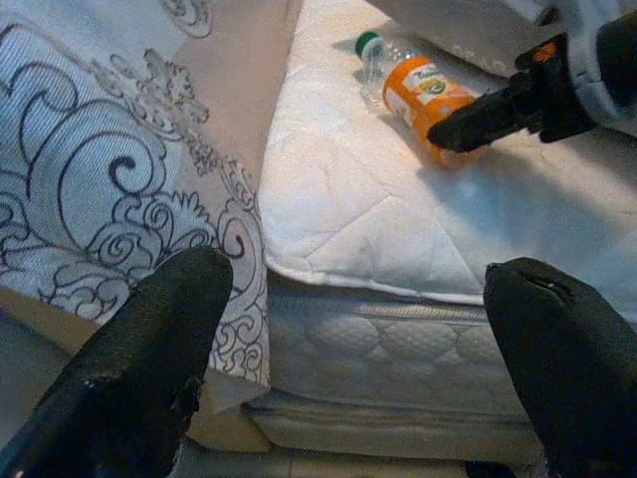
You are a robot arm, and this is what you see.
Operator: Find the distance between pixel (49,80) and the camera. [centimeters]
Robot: Roughly 17.1 cm from the viewpoint.
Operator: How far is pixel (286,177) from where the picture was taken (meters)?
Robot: About 0.340 m.
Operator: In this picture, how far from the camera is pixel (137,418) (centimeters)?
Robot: It's roughly 6.1 cm from the lens.
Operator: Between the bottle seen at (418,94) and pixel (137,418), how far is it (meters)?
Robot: roughly 0.324 m
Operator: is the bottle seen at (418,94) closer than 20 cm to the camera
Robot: No.
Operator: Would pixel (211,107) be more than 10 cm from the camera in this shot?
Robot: Yes.
